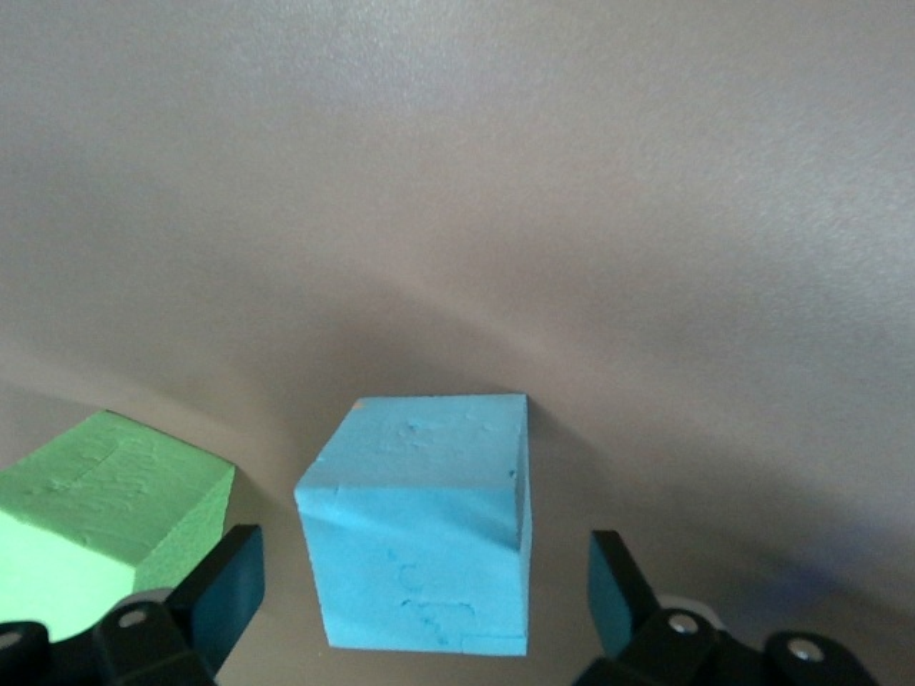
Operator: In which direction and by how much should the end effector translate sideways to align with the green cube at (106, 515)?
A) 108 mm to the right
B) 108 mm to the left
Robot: B) 108 mm to the left
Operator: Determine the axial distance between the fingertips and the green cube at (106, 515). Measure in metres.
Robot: 0.019 m
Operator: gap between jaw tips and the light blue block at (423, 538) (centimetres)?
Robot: 1.7 cm
